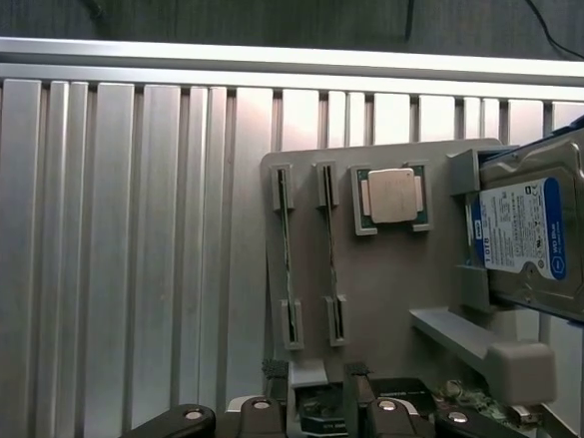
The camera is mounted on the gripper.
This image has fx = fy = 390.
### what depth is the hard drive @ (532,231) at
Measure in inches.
9.4 inches

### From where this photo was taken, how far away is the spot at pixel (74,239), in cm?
33.3 centimetres

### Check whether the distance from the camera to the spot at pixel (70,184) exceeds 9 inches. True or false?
true

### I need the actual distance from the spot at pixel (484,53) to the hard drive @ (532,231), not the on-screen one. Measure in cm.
122.2 centimetres

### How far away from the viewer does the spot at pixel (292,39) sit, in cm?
121.7 centimetres

